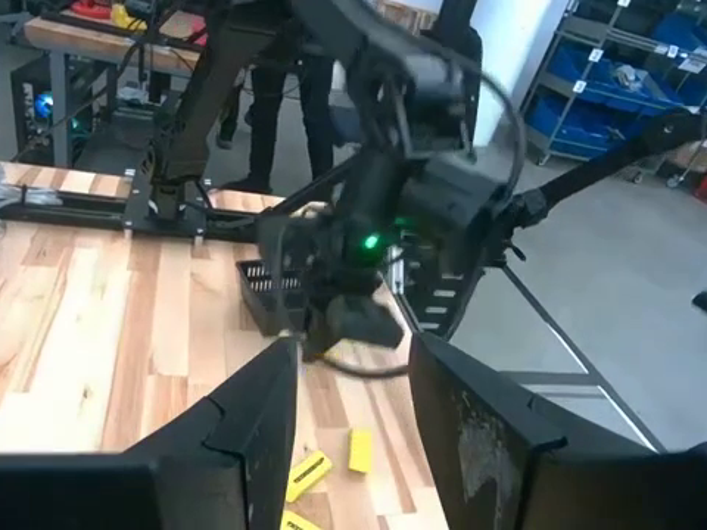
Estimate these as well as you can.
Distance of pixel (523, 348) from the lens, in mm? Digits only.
2327
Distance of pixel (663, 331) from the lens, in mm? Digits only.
2838
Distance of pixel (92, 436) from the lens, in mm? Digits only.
433
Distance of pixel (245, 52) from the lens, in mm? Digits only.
539
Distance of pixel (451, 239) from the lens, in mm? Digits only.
362
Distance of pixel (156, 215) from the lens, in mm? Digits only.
738
